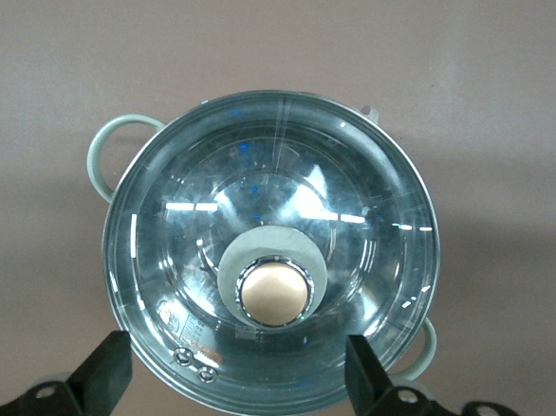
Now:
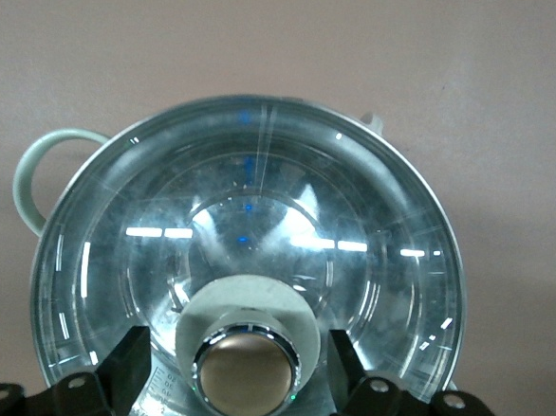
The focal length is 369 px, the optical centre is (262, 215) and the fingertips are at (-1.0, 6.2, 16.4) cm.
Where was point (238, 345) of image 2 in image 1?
[269, 271]
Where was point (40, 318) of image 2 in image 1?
[108, 272]
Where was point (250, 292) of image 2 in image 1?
[275, 238]
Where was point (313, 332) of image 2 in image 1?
[322, 270]
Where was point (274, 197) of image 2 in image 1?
[288, 175]
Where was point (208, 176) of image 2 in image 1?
[233, 157]
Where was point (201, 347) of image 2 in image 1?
[241, 274]
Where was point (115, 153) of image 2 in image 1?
[166, 137]
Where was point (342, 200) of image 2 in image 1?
[345, 178]
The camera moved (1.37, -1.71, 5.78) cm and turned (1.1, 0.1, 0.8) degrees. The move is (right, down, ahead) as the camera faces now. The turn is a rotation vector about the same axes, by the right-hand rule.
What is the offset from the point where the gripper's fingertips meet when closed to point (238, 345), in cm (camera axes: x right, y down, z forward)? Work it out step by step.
In image 1: (269, 271)
Lens distortion: small
Without the rotation = (269, 271) rotated by (-1.1, -0.1, -0.8) degrees = (269, 278)
Disparity in y = 278 - 345 = -67 px
Pixels from centre = 278 - 215 = 63 px
Depth = (focal length * move down - pixels from centre * move ahead) / disparity = (369 * (-1.71) - 63 * 5.78) / (-67) = (-630.99 - 364.14) / (-67) = -995.13 / (-67) = 14.9 cm
Right of the camera = (x - centre x) * depth / focal length = (238 - 262) * 14.9 / 369 = -1.0 cm
Down from the camera = (y - centre y) * depth / focal length = (345 - 215) * 14.9 / 369 = 5.2 cm
Offset = (right, down, depth) - fingertips = (-1.0, 5.2, 14.9) - (-1.0, 6.2, 16.4) = (0.0, -1.0, -1.5) cm
Between the fingers? maybe
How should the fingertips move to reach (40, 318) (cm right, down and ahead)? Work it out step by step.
In image 1: (108, 272)
Lens distortion: small
Without the rotation = (108, 272) rotated by (-1.1, -0.1, -0.8) degrees = (108, 281)
Disparity in x = 108 - 40 = 68 px
Pixels from centre = 108 - 262 = -154 px
Depth = (focal length * move right - pixels from centre * move ahead) / disparity = (369 * 1.37 - (-154) * 5.78) / 68 = (505.53 - (-890.12)) / 68 = 1395.65 / 68 = 20.5 cm
Right of the camera ≈ -12.4 cm
Down from the camera ≈ 5.9 cm
Offset = (right, down, depth) - fingertips = (-12.4, 5.9, 20.5) - (-1.0, 6.2, 16.4) = (-11.4, -0.3, 4.1) cm
Between the fingers? no
